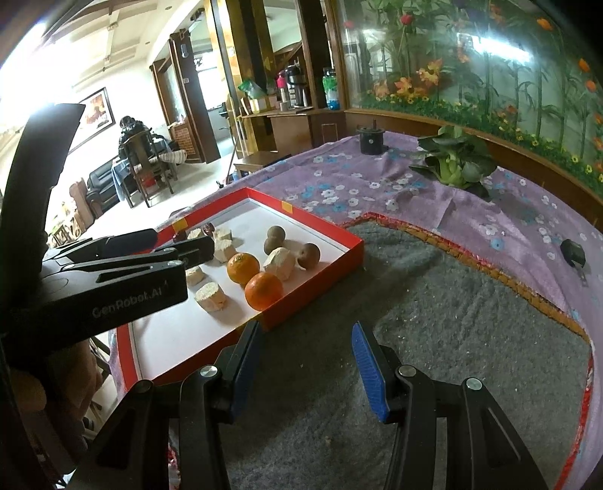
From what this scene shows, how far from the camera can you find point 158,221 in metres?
2.15

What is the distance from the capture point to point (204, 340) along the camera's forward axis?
19.4 cm

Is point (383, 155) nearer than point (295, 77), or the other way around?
point (383, 155)

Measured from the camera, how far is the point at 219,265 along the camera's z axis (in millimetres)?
265

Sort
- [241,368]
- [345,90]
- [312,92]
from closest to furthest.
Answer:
[241,368], [345,90], [312,92]

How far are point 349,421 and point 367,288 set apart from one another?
125 mm

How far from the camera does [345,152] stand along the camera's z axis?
0.52 meters

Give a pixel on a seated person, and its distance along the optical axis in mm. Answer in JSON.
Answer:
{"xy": [127, 130], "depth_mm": 1769}

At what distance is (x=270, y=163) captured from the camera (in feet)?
4.46

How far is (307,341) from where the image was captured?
0.624 feet

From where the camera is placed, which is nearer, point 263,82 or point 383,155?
point 383,155

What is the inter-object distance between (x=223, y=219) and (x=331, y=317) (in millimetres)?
250

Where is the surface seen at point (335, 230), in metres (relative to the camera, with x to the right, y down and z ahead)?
(0.035, -0.041, 0.254)

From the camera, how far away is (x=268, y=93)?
1.63m

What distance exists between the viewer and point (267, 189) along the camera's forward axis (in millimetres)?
425

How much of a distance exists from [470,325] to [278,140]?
1.85 metres

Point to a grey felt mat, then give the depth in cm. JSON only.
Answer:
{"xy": [433, 320], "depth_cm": 18.5}

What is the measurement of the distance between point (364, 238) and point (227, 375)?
23.2 cm

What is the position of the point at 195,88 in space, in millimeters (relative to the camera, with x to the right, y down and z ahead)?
(-1646, -2711, 2447)
